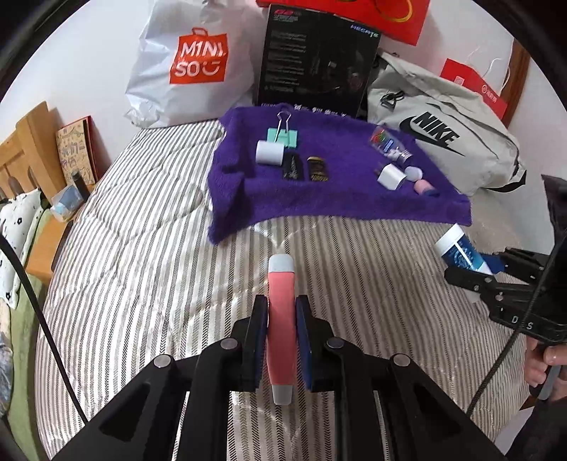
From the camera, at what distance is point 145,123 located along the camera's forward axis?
28.7 cm

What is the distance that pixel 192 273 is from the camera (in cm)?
16.5

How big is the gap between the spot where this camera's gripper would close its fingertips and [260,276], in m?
0.04

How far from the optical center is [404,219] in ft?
0.77

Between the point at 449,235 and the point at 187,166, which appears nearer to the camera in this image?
the point at 449,235

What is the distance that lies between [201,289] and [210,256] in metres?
0.03

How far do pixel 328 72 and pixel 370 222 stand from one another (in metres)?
0.31

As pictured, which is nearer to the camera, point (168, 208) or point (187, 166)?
point (168, 208)

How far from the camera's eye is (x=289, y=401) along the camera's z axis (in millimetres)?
95

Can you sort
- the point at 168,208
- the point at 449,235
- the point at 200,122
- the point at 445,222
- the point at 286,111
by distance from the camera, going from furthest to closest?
1. the point at 200,122
2. the point at 286,111
3. the point at 445,222
4. the point at 168,208
5. the point at 449,235

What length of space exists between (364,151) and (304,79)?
7.06 inches

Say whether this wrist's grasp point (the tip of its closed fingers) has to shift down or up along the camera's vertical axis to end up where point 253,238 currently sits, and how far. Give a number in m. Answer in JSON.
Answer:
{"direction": "up", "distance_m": 0.042}

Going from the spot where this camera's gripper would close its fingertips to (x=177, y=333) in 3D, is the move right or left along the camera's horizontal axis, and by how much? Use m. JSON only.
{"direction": "left", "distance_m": 0.074}

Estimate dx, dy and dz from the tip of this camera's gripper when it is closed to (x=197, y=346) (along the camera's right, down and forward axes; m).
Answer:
(-0.057, 0.035, 0.001)

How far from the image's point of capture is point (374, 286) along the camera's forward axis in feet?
0.58

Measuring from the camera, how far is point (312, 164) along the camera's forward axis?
248 mm

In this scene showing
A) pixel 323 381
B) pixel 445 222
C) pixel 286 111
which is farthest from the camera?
pixel 286 111

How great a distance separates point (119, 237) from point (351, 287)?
0.739 ft

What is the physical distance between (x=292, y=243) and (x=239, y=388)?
143 mm

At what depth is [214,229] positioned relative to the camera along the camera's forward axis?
161mm

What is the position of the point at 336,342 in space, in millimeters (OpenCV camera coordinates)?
(22, 37, 77)

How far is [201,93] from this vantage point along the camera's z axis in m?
0.26

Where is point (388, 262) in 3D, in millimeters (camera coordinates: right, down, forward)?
(106, 16, 195)

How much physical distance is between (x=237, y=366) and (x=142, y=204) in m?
0.21

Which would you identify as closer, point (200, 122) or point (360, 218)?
point (360, 218)

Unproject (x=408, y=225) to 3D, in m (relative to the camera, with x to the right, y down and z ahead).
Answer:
(0.155, -0.025, 0.230)

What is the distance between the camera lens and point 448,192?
0.831 ft
